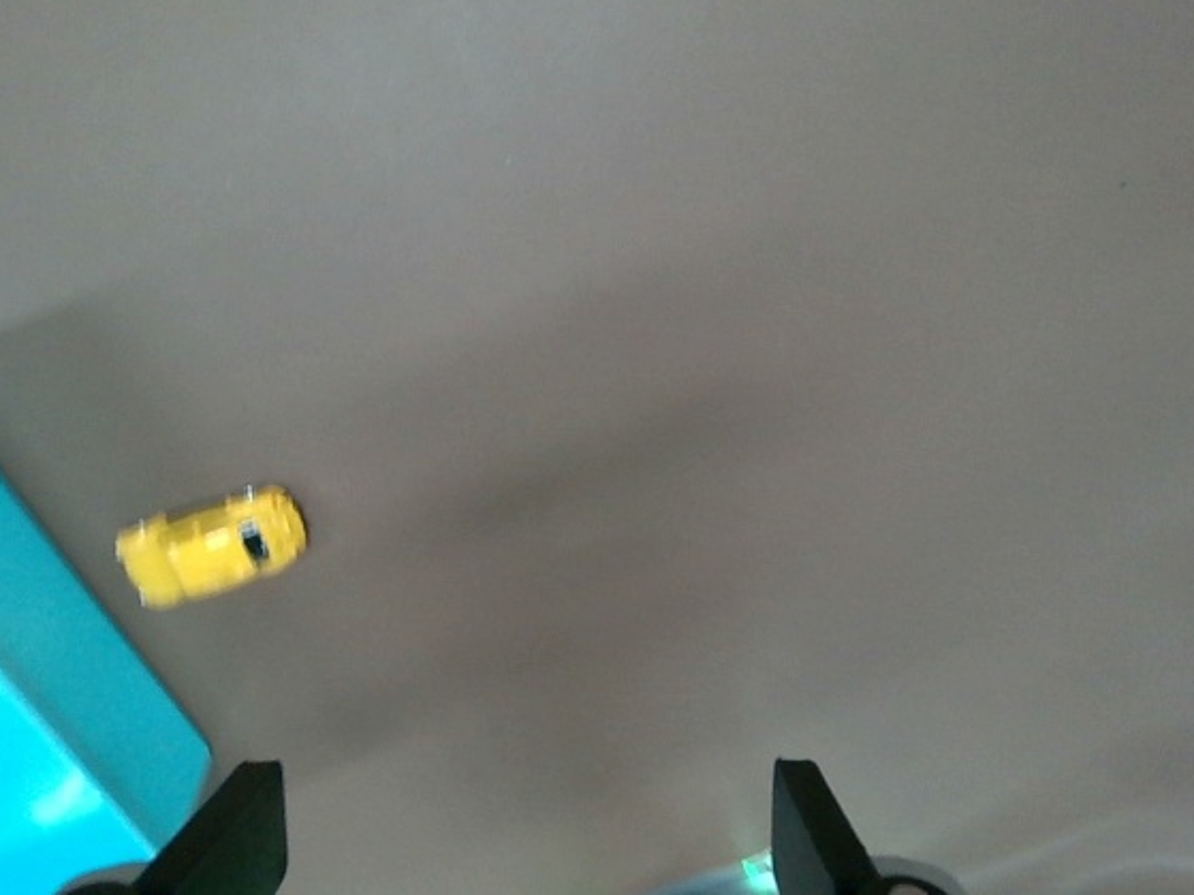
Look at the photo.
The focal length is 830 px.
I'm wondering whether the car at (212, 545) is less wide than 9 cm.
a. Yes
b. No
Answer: a.
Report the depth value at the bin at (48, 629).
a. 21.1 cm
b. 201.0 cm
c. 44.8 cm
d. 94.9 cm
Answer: c.
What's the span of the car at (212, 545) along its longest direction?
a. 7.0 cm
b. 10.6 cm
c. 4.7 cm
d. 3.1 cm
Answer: b.
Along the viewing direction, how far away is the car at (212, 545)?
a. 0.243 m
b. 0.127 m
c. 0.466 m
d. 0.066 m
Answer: c.
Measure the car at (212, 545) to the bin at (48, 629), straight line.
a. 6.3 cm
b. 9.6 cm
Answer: b.
